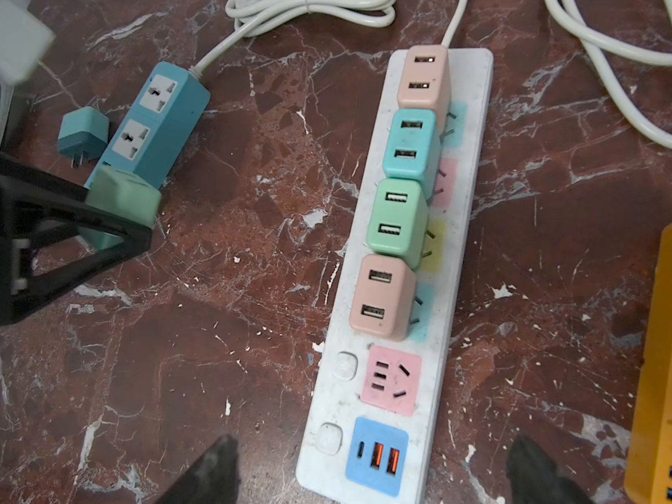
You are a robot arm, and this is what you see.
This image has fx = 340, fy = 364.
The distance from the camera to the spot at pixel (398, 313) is 181 millimeters.
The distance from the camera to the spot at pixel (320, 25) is 347 millimeters.
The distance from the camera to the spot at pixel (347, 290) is 238 millimeters.
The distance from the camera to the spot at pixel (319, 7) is 324 millimeters.
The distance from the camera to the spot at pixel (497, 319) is 227 millimeters.
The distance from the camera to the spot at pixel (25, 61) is 170 millimeters.
